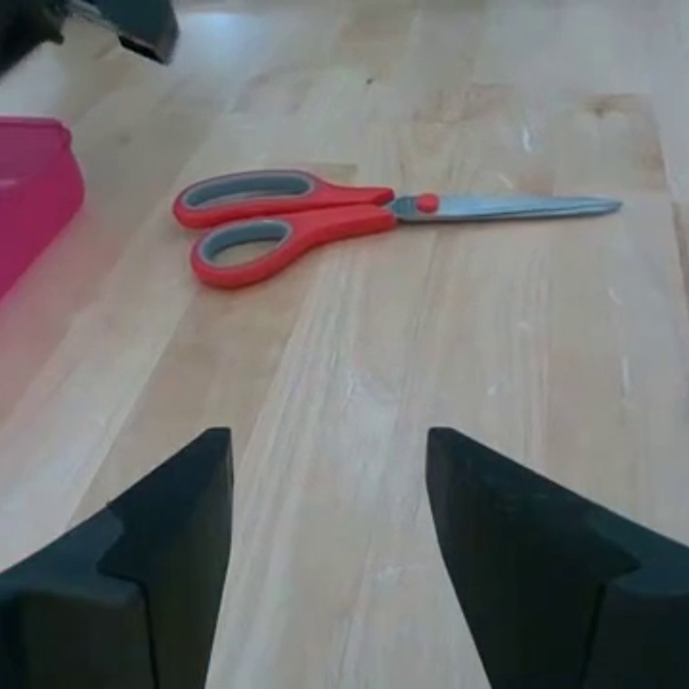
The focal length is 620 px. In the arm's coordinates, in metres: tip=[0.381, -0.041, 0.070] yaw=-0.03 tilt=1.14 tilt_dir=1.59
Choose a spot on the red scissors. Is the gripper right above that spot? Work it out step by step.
Red scissors: at (282, 207)
Spot straight below the gripper: (346, 626)
Gap right in the image ≈ -0.014 m
Gap up in the image ≈ 0.182 m
Image right, in the arm's axes = (cos(yaw), sin(yaw)) = (cos(-0.03), sin(-0.03)) = (1.000, -0.030)
Image up, in the arm's axes = (-sin(yaw), cos(yaw)) = (0.030, 1.000)
Move = gap right × image right + gap up × image up = -0.014 × (1.000, -0.030) + 0.182 × (0.030, 1.000) = (-0.009, 0.182) m
Goal = tip + move = (0.381, -0.041) + (-0.009, 0.182) = (0.372, 0.141) m
Distance to move = √((-0.009)² + 0.182²) = 0.182 m
Lined up (within 0.02 m)? 0.182 ≥ 0.02, so no
